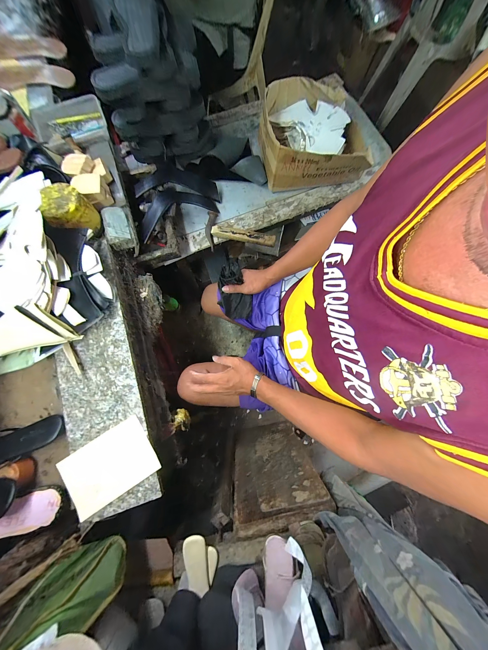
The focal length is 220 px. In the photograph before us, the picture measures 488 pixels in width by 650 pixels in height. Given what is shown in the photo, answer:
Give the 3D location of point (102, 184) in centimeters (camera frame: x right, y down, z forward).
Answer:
(-34.3, -34.1, 52.4)

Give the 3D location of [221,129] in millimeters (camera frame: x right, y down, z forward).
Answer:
(-85, -728, 806)

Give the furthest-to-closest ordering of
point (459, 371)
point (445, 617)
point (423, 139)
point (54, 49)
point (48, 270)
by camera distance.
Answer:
point (54, 49)
point (48, 270)
point (445, 617)
point (423, 139)
point (459, 371)

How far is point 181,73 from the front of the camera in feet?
1.723

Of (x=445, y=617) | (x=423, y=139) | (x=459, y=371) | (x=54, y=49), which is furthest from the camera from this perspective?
(x=54, y=49)

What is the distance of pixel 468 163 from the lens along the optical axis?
0.166 meters

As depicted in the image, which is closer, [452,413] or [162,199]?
[452,413]

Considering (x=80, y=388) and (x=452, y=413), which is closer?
(x=452, y=413)

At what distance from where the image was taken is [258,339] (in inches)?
25.82

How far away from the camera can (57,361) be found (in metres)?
0.453

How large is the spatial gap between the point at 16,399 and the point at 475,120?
0.791m

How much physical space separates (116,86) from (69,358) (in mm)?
647

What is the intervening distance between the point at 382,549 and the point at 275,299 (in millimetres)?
530

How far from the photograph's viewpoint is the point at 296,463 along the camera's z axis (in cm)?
68.8

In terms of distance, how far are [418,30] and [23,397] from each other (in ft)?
6.770

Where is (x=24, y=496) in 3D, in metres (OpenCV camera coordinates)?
(-0.406, 0.318, 0.400)

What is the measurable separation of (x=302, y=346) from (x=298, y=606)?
15.86 inches

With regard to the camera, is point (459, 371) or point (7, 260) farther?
point (7, 260)

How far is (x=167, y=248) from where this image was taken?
0.614 metres

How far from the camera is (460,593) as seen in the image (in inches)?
10.83

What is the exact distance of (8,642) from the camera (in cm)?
27.3

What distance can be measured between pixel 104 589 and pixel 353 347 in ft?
1.872

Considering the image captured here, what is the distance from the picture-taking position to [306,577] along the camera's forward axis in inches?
13.68
